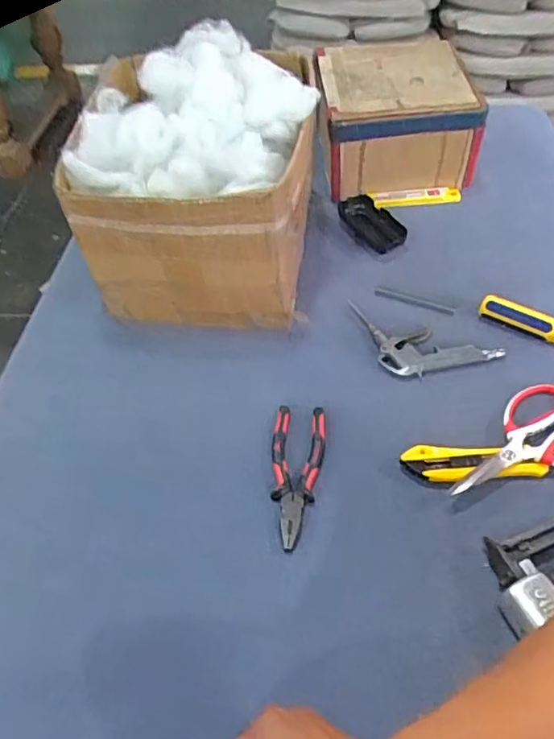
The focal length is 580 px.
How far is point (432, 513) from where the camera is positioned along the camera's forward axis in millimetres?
559

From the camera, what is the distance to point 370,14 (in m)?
1.535

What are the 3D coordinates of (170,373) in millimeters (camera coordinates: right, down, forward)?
(-124, 5, 675)

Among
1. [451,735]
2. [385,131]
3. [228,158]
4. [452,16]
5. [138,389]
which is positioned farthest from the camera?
[452,16]

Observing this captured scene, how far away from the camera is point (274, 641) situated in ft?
1.648

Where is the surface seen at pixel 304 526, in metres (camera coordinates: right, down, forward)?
(0.027, 0.151, 0.556)

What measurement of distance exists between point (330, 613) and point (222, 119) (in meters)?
0.513

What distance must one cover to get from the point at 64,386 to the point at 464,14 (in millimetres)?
1445

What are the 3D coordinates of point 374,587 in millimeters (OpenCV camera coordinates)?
(88, 198, 527)

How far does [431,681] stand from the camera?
0.474 m

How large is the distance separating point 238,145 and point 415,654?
0.516 meters

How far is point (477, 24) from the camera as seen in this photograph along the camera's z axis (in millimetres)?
1492

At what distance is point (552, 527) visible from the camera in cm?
51.3

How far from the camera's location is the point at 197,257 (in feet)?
2.072

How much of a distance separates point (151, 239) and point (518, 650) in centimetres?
49.9

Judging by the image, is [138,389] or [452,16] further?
[452,16]

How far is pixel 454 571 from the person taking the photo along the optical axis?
52.8cm

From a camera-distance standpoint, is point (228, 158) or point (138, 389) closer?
point (228, 158)

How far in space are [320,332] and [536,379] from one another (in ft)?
0.822

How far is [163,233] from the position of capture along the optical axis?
2.001 ft

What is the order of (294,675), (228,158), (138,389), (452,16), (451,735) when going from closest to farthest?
(451,735), (294,675), (228,158), (138,389), (452,16)

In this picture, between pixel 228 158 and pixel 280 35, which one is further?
pixel 280 35

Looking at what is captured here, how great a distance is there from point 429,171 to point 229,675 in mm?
692
